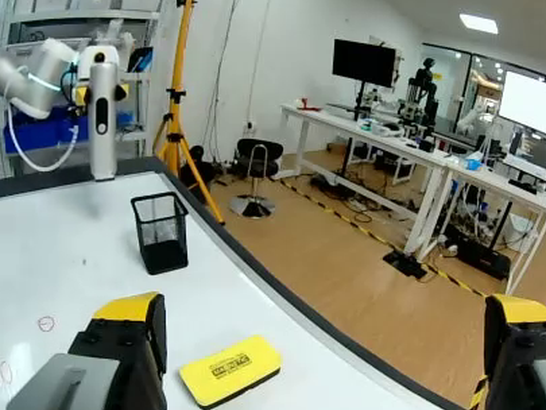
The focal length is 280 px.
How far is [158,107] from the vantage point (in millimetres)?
2288

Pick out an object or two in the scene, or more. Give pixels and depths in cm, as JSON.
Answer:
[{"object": "holder", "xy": [159, 231], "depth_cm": 39.0}, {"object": "eraser", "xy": [231, 370], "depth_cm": 26.6}]

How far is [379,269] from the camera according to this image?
1728mm

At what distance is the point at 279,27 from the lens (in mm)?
2720

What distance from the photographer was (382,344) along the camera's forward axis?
1189 mm

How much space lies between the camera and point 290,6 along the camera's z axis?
2.650 metres

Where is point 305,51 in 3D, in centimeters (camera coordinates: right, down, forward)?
(33.9, -185.4, 309.0)

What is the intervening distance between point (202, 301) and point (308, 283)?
4.152ft

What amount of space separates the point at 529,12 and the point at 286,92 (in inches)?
136.56

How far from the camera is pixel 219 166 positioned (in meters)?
2.821

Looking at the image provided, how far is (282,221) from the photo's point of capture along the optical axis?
2.158 m

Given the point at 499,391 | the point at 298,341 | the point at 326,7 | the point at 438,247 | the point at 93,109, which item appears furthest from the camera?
the point at 326,7

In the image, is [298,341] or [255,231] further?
[255,231]

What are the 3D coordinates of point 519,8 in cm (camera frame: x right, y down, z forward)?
(299.6, -245.3, 187.3)

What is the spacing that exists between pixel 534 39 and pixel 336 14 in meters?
3.342

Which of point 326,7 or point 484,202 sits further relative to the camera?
point 326,7

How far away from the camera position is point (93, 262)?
0.404m

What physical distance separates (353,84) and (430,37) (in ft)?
8.800
